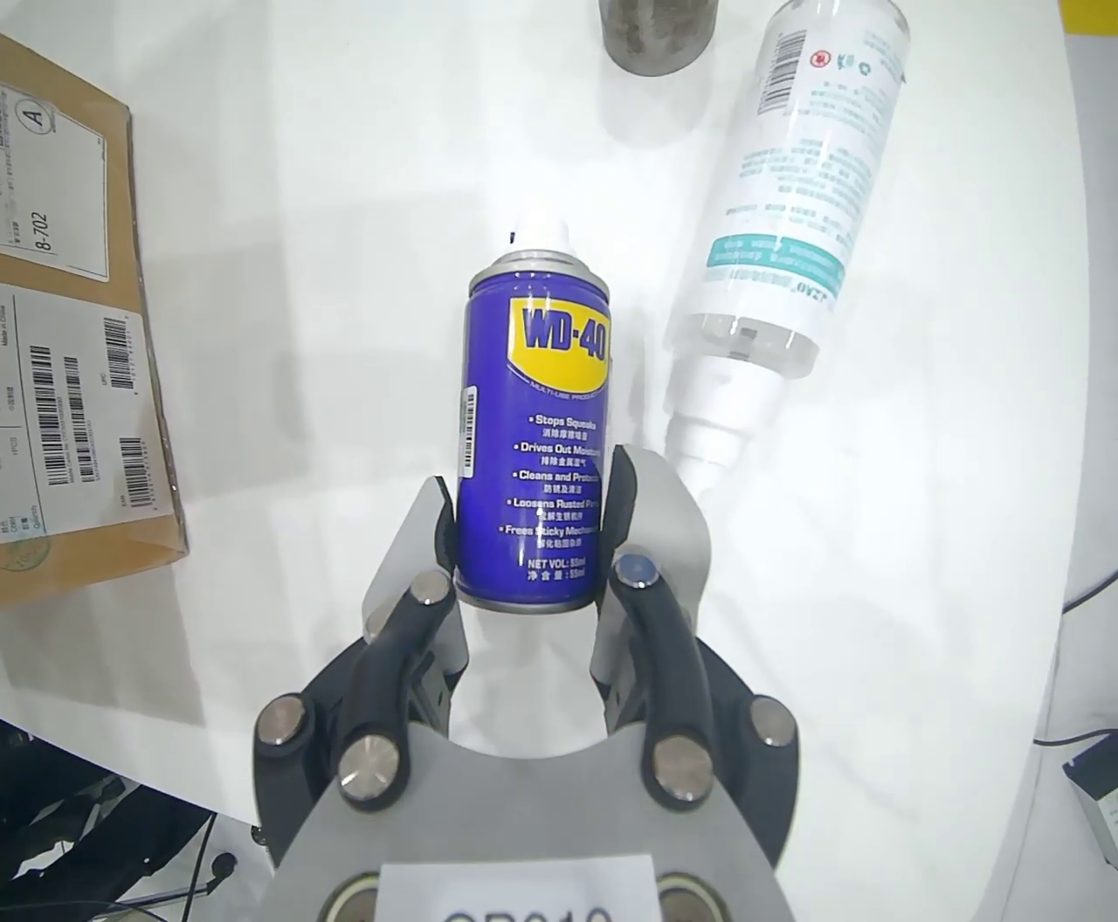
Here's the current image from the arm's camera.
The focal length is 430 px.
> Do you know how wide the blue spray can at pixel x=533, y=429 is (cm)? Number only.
3.9
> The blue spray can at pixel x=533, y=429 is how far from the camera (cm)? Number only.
10.8
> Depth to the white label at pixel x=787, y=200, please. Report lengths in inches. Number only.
4.0
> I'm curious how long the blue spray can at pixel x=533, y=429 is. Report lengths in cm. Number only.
9.0
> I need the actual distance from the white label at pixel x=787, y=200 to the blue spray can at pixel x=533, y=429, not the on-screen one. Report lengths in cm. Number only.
8.7
